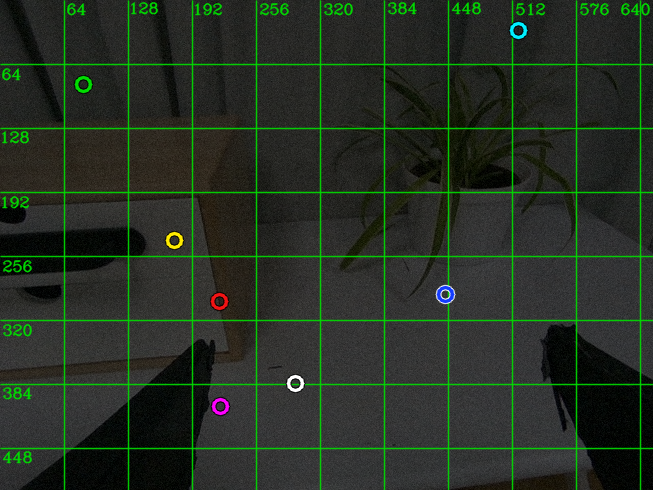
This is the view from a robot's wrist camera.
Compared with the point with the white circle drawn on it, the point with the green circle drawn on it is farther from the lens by 5.9 inches.
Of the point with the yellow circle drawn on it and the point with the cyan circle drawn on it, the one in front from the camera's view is the point with the yellow circle drawn on it.
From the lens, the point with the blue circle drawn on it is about 21.5 inches away.
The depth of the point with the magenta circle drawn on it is 15.9 inches.
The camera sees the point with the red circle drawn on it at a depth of 15.8 inches.
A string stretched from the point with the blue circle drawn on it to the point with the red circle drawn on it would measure 11.9 inches.
